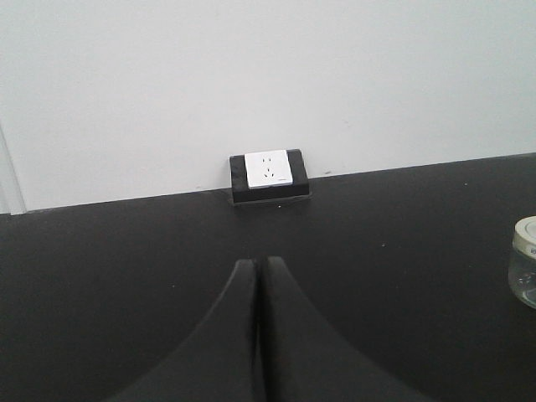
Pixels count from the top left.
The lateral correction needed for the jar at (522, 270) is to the right.
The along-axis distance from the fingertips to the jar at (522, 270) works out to 0.253m.
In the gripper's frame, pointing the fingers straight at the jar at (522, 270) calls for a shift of 0.267m right and 0.165m down.
